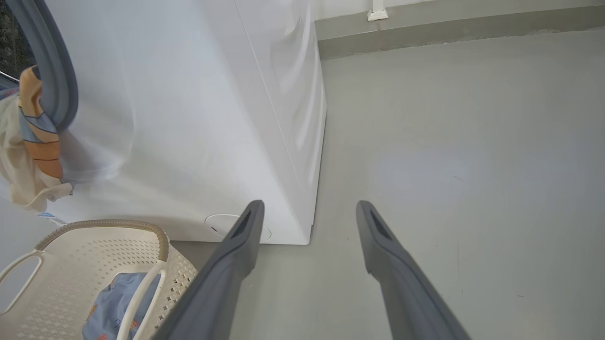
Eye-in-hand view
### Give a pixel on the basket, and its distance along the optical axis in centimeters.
(94,226), 39.0 cm

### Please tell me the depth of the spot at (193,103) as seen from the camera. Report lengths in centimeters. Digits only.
18.7

